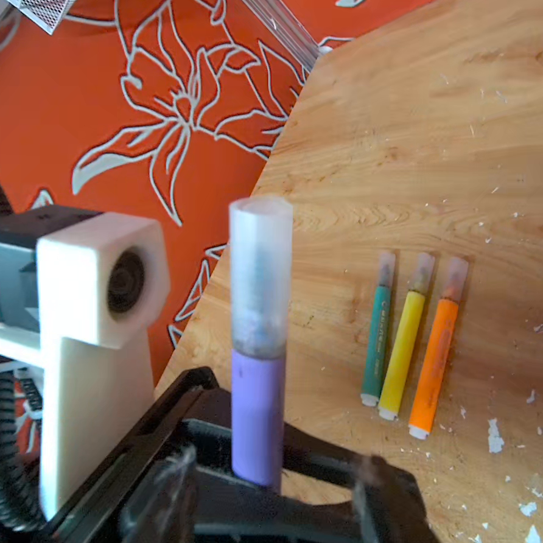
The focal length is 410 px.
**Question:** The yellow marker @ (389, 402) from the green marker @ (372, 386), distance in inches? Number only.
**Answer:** 0.9

